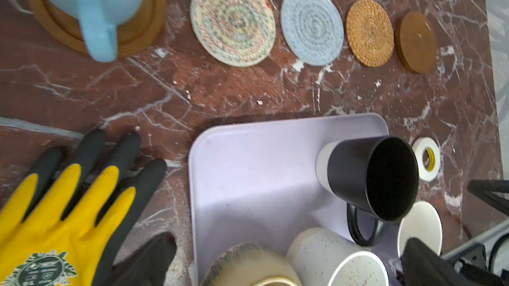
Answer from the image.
1. Suppose you drive the end effector forward by 37 centimeters. Would you still come up short of the tray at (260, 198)? Yes or no?
no
2. fingertips to the amber-brown coaster at (370, 33), forward component along the gripper's pointing direction only?
36.1 centimeters
3. What's the sideways correction so the jaws line up with the black cup?
12.8 centimeters right
4. If the end effector travels 10 centimeters straight along where it's pointed, does it stop short of the yellow-and-black work glove? Yes or no?
no
5. Is the yellow-and-black work glove on the left or right of the gripper as seen in the photo?
left
